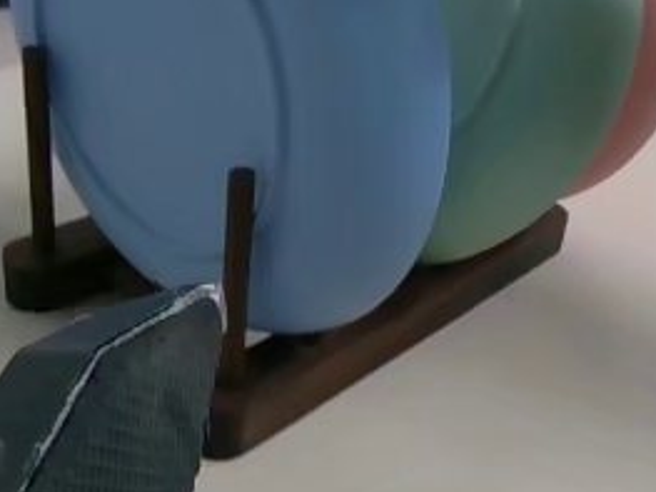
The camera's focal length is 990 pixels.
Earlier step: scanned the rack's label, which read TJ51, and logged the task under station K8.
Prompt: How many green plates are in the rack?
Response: There is one green plate.

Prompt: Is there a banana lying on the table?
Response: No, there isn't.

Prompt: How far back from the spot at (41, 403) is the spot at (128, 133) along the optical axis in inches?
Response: Around 9.2 inches.

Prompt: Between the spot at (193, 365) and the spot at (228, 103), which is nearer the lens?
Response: The spot at (193, 365).

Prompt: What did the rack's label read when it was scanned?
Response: It read TJ51.

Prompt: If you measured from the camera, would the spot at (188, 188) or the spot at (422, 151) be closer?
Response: The spot at (422, 151).

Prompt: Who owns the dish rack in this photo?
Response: Can't tell from the photo.

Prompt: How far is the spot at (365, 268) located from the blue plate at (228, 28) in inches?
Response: Around 2.9 inches.

